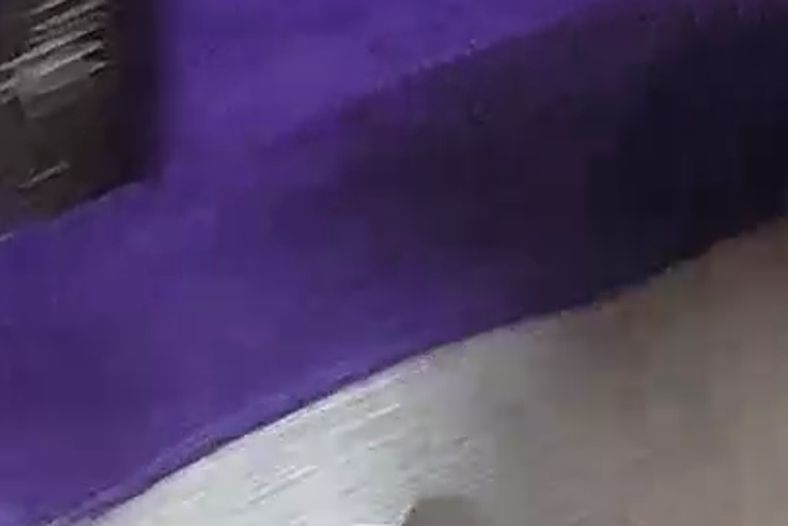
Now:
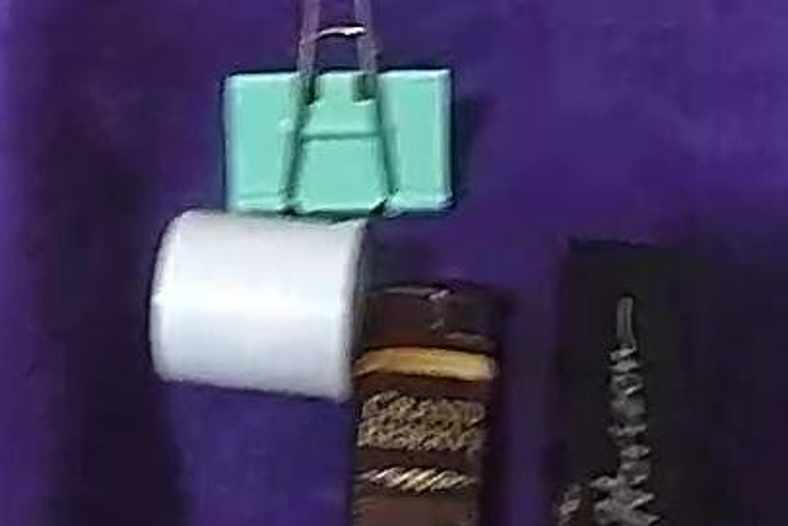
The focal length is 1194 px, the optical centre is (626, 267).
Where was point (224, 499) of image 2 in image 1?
out of view
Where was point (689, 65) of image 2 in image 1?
out of view
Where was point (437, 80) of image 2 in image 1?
out of view
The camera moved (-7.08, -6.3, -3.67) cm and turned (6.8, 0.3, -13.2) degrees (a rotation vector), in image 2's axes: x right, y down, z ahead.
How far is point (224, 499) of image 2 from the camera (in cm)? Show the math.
Match in image 1: out of view, so can't triangulate
Depth ≈ 18.5 cm
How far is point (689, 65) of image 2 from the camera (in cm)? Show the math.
Match in image 1: out of view, so can't triangulate
Depth ≈ 26.2 cm
